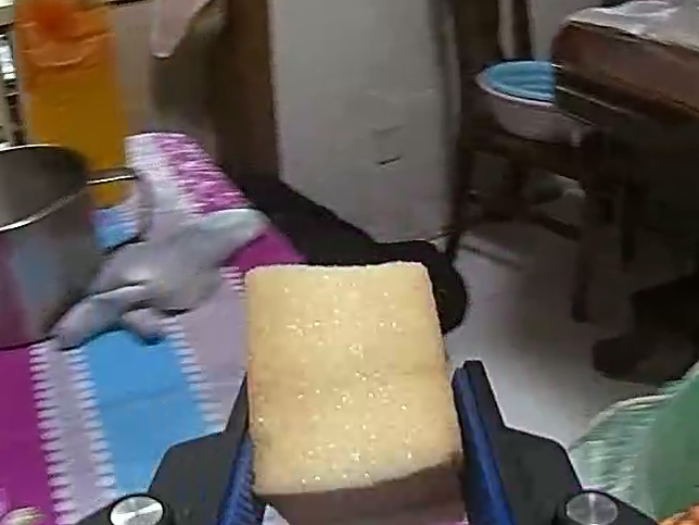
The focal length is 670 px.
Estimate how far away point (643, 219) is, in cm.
187.3
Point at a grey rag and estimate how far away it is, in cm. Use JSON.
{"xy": [164, 271], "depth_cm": 40.7}
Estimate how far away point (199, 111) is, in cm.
169.9
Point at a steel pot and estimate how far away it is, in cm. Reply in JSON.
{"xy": [1, 249], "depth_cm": 35.6}
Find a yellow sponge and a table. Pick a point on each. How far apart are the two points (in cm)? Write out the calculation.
Yellow sponge: pixel (351, 380), depth ≈ 10.1 cm
Table: pixel (34, 434), depth ≈ 32.4 cm
Offset in the image plane ≈ 20.3 cm
Depth offset = 32.4 - 10.1 = 22.3 cm
Distance = sqrt(offset in the image plane^2 + depth offset^2) = sqrt(20.3^2 + 22.3^2) = 30.2 cm
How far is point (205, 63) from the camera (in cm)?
164.1
